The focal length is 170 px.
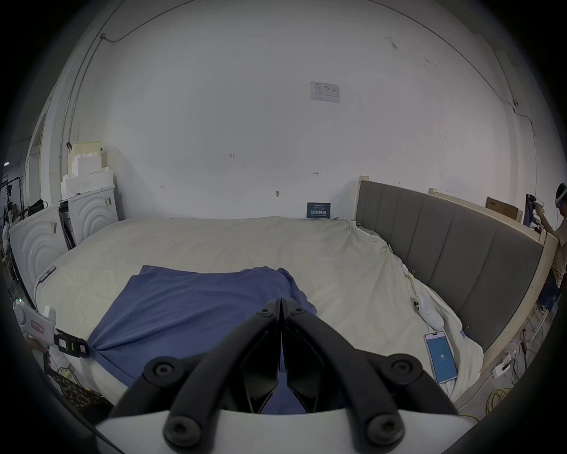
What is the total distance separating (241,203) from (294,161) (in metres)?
0.495

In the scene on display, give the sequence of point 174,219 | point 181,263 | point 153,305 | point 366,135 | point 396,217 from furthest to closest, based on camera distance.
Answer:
point 174,219 → point 366,135 → point 396,217 → point 181,263 → point 153,305

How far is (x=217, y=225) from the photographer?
3.407ft

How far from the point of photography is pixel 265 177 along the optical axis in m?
1.166

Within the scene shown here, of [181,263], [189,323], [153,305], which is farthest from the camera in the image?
[181,263]

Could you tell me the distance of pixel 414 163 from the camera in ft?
3.633

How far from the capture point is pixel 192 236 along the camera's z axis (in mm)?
836

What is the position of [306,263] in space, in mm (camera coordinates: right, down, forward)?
(86, 136, 629)

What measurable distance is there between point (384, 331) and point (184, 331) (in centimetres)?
49.7

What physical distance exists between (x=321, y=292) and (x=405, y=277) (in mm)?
324

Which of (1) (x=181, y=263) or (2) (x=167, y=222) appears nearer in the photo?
(1) (x=181, y=263)

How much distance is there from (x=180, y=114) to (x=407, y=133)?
1885 mm

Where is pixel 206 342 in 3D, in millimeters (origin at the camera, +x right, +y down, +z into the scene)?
(-177, 264, 300)

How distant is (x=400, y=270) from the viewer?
20.07 inches

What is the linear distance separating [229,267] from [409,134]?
164.9 cm

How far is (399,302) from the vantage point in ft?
1.300

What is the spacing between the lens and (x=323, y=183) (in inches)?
46.69

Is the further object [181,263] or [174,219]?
[174,219]

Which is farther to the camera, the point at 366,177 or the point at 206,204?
the point at 206,204

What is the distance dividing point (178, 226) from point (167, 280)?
624 millimetres

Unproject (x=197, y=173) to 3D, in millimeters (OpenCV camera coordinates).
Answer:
(-663, -414, 1141)

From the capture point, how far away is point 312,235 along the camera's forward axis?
886 millimetres

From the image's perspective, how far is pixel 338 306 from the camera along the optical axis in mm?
416
